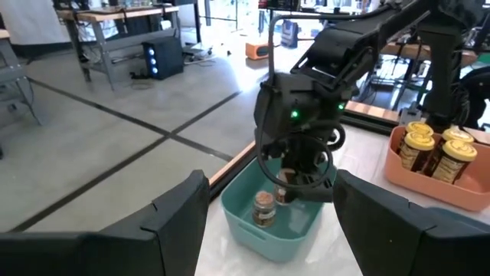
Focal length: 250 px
Pushing it away from the image centre, which direction does the yellow-lidded jar @ <417, 146> go: right or left?
Right
Seen from the camera, does reaching the dark-lidded spice jar @ <264, 205> from its left put the hand between the yellow-lidded jar @ <417, 146> and the dark-lidded spice jar @ <264, 205>?
No
Rejecting the object shown lower in the frame, which of the dark-lidded spice jar @ <264, 205> or the yellow-lidded jar @ <417, 146> would be chosen?
The yellow-lidded jar
